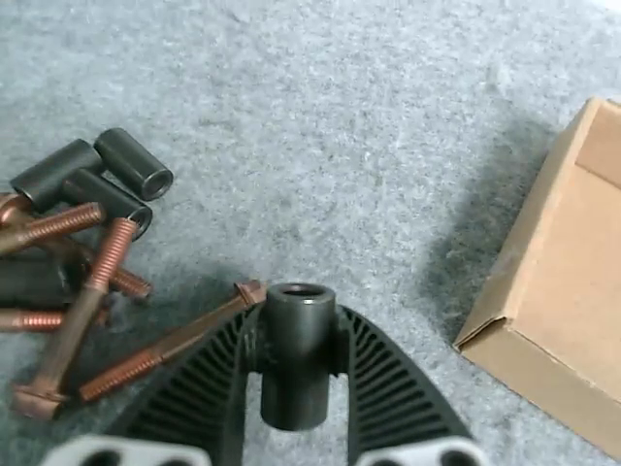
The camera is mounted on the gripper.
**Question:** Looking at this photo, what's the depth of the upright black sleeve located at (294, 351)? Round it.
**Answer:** ~0.11m

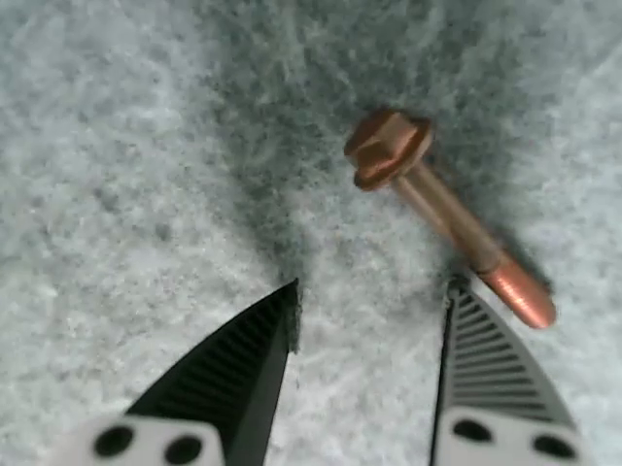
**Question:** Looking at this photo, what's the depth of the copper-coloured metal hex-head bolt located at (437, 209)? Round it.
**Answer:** ~0.11m

